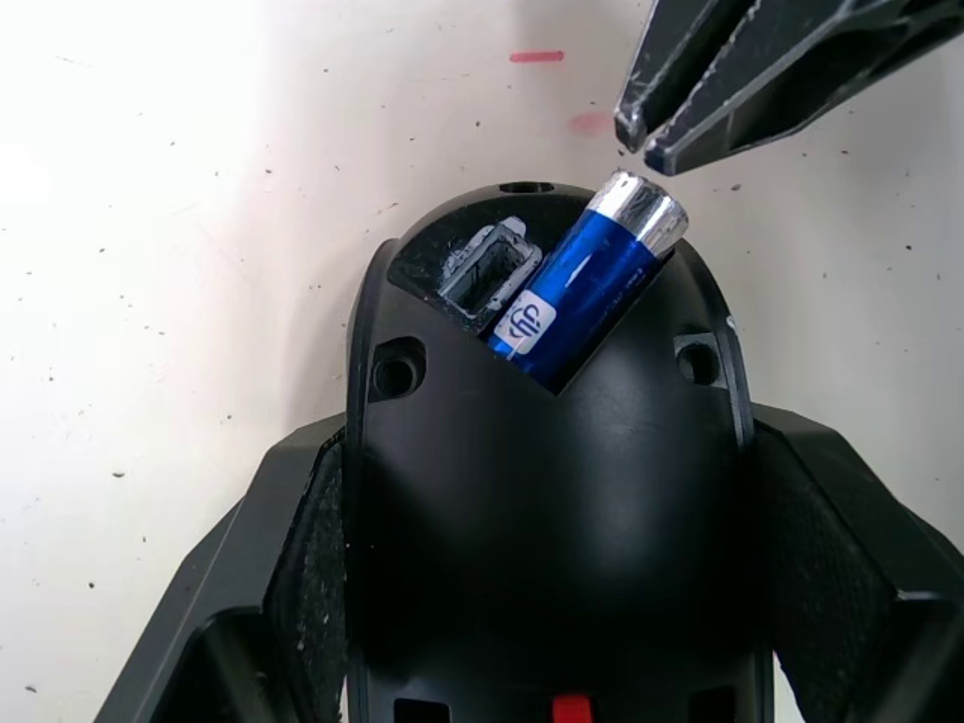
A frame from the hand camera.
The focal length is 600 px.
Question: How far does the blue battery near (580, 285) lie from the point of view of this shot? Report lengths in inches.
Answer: 3.2 in

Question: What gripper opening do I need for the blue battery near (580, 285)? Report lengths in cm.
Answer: 1.2 cm

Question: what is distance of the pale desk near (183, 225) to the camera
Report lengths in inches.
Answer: 4.4 in

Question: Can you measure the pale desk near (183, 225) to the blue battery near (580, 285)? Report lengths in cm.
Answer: 7.9 cm

